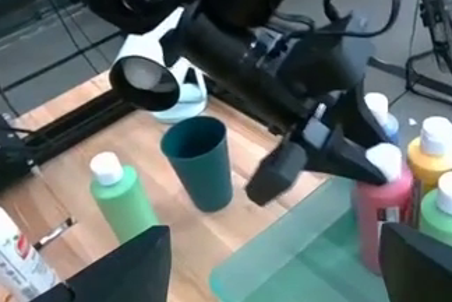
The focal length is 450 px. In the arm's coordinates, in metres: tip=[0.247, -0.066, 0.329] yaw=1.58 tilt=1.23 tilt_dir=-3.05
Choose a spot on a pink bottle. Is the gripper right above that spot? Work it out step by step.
Pink bottle: at (381, 202)
Spot straight below the gripper: below the picture
Gap right in the picture ≈ 0.064 m
Gap up in the picture ≈ 0.207 m
Picture right, in the arm's axes = (cos(yaw), sin(yaw)) = (cos(1.58), sin(1.58)) = (-0.009, 1.000)
Picture up, in the arm's axes = (-sin(yaw), cos(yaw)) = (-1.000, -0.009)
Move = gap right × picture right + gap up × picture up = 0.064 × (-0.009, 1.000) + 0.207 × (-1.000, -0.009) = (-0.208, 0.062) m
New position = tip + move = (0.247, -0.066) + (-0.208, 0.062) = (0.039, -0.004) m
Length of the move = √((-0.208)² + 0.062²) = 0.217 m
Lined up (within 0.02 m)? 0.217 ≥ 0.02, so no
